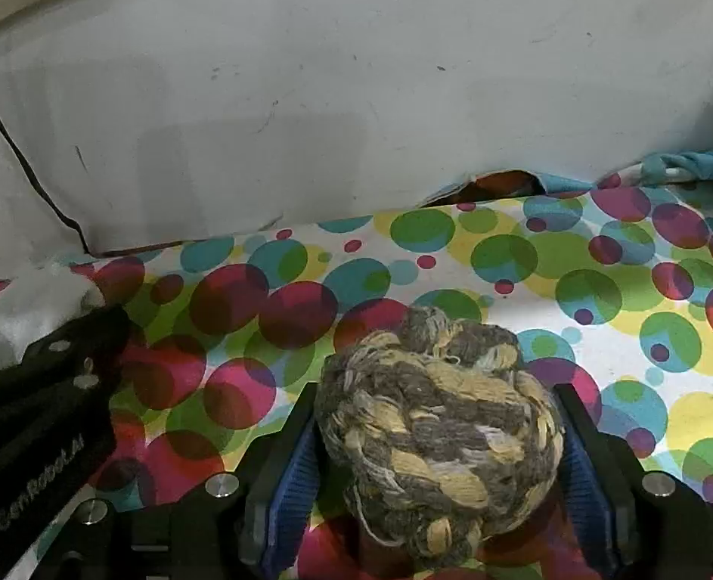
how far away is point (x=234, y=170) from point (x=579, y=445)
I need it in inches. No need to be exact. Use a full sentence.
distance from point (x=579, y=445) to point (x=234, y=170) is roughly 6 inches
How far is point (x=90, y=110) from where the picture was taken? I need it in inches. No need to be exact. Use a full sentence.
Measured from the camera, point (x=90, y=110) is 6 inches away.
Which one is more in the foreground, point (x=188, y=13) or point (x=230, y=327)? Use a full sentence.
Between point (x=188, y=13) and point (x=230, y=327), the one closer to the camera is point (x=188, y=13).
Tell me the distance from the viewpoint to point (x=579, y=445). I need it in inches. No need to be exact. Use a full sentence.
Point (x=579, y=445) sits 3 inches from the camera.
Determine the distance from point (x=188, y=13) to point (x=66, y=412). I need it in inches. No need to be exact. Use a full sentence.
Point (x=188, y=13) and point (x=66, y=412) are 5 inches apart.
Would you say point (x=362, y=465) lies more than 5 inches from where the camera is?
no
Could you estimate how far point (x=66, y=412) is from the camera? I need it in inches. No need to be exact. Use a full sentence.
Point (x=66, y=412) has a depth from the camera of 3 inches.
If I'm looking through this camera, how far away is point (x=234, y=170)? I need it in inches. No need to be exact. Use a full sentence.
The camera's distance to point (x=234, y=170) comes out to 7 inches.
